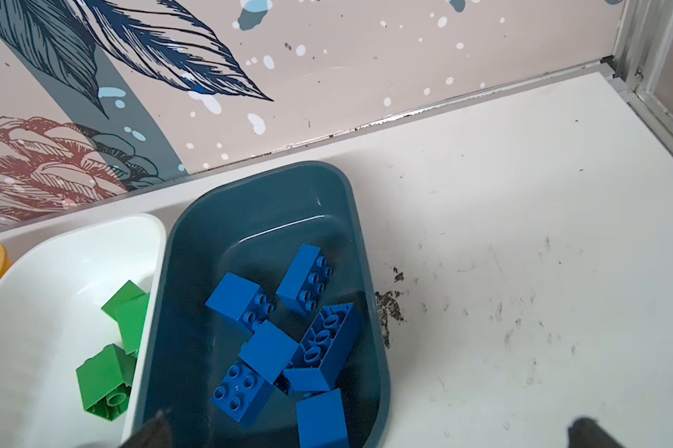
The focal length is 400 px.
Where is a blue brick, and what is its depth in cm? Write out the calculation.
Pixel: (322, 427)
Opposite edges: (298, 431), (346, 424)
Size in the image = √((346 − 298)² + (431 − 424)²) = 49 px
True size ≈ 3.1 cm
Depth = focal length × true size ÷ size in the image = 400 × 3.1 ÷ 49 = 25.3 cm
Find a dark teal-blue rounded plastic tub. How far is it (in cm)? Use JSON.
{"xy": [243, 229], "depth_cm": 39.5}
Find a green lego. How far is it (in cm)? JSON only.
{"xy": [105, 375], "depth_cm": 31.3}
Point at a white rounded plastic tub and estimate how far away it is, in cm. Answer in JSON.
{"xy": [10, 429], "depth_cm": 32.4}
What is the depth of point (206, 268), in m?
0.37
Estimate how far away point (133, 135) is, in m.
0.48
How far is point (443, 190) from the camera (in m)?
0.40
